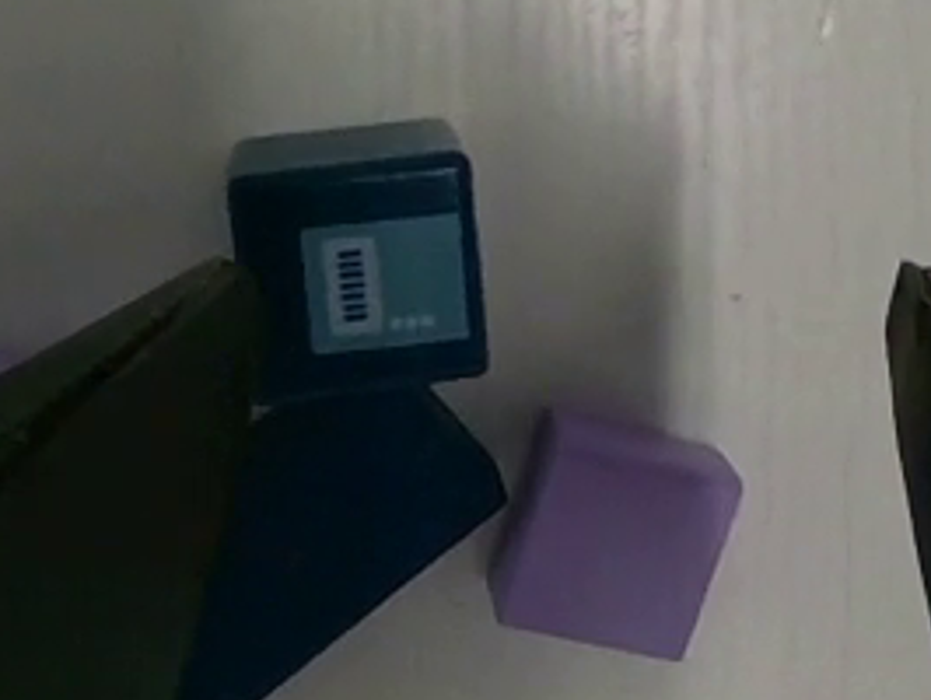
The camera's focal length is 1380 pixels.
Prompt: Pushing the purple cube at (607, 561) in a straight line until it touches the blue cube at (351, 222): which way does the purple cube at (607, 561) travel in the camera's view, right or left?
Response: left

Prompt: Which way should a wrist camera swing, left or right, to re-center its view from the purple cube at (607, 561) to the blue cube at (351, 222)?
Response: left

